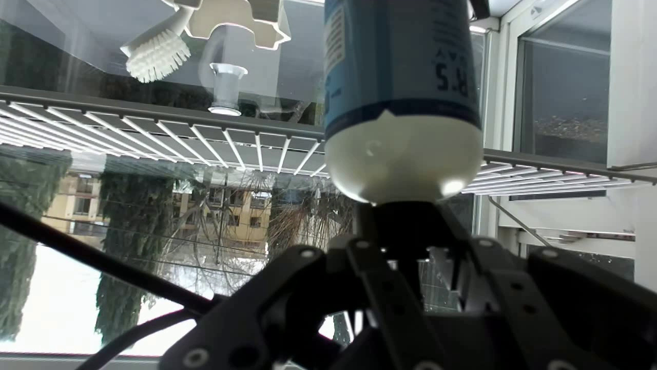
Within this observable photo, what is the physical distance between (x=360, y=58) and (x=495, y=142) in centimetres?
58.8

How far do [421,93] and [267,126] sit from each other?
18.4cm

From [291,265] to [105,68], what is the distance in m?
0.648

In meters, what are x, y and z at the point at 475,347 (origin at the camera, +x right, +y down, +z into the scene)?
(0.033, 0.036, 0.085)

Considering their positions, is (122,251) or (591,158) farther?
(122,251)

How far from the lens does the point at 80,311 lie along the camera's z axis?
22.41 inches

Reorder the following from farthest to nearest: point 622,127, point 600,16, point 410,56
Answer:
point 600,16, point 622,127, point 410,56

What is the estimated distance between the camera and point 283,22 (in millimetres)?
443

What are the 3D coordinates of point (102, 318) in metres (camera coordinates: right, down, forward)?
(-0.348, 0.202, 0.576)

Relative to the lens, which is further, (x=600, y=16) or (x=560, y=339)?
(x=600, y=16)

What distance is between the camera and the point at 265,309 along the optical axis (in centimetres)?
9.5

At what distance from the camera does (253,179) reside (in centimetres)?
62.6

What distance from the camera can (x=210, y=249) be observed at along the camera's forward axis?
619 mm

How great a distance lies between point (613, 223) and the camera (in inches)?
17.04

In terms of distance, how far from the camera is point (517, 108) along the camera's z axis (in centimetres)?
63.6

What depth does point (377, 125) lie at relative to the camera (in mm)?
139

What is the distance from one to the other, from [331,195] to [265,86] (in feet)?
0.727

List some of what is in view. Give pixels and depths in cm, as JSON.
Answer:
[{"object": "bottle", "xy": [403, 100], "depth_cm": 13.7}]
